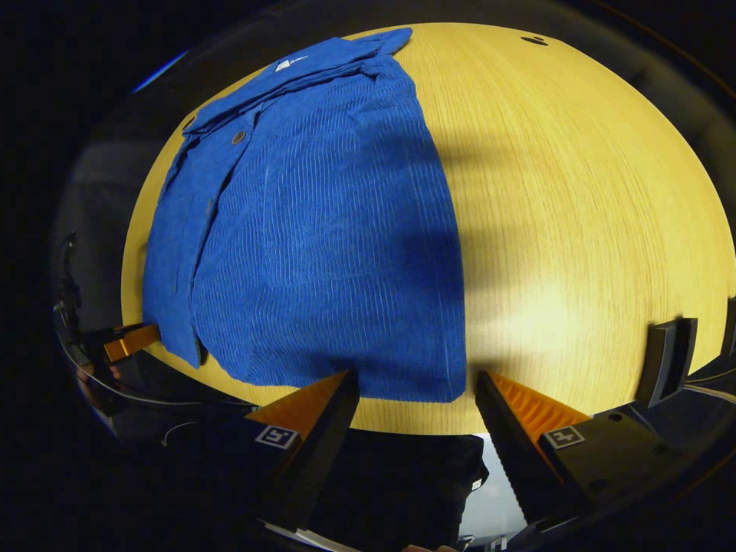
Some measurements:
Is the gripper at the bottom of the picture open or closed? The gripper is open, with a gap between its two fingers.
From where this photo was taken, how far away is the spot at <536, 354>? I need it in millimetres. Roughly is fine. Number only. 114
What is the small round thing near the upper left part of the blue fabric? A button
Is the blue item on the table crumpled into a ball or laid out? It is laid out mostly flat, with some folds along its edges.
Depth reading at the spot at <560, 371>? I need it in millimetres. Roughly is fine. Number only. 106
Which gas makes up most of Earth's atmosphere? Nitrogen
